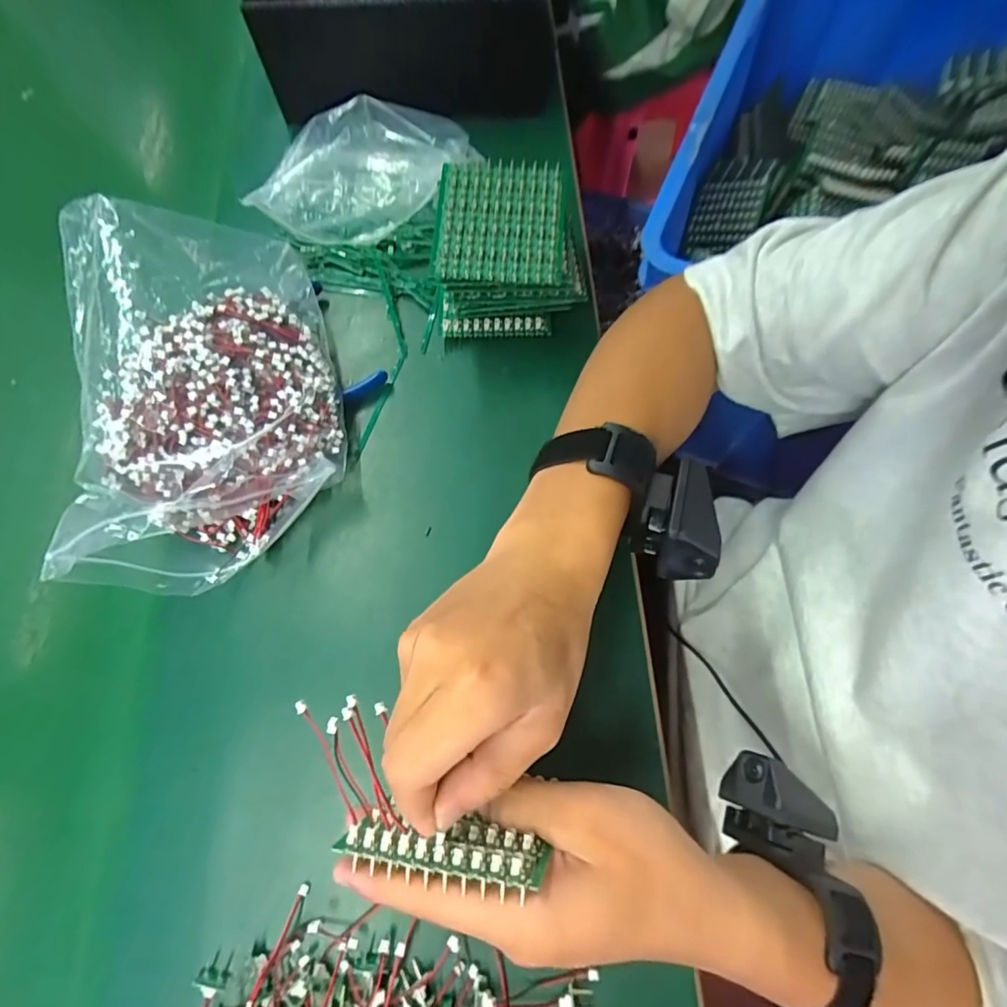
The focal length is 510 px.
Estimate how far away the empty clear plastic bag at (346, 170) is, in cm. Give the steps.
Edges: (295, 238), (437, 115)
Physical size ~ 14.4 cm
Apparent size = sqrt((437 - 295)**2 + (238 - 115)**2) = 188 px
Depth = focal length * physical size / apparent size = 510 * 14.4 / 188 = 39.1 cm
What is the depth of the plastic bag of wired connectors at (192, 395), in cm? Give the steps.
Edges: (187, 215), (187, 595)
Physical size ~ 23.9 cm
Apparent size = 595 - 215 = 380 px
Depth = focal length * physical size / apparent size = 510 * 23.9 / 380 = 32.1 cm
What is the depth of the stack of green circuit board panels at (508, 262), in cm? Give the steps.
Edges: (509, 161), (508, 336)
Physical size ~ 12.2 cm
Apparent size = sqrt((509 - 508)**2 + (336 - 161)**2) = 175 px
Depth = focal length * physical size / apparent size = 510 * 12.2 / 175 = 35.6 cm
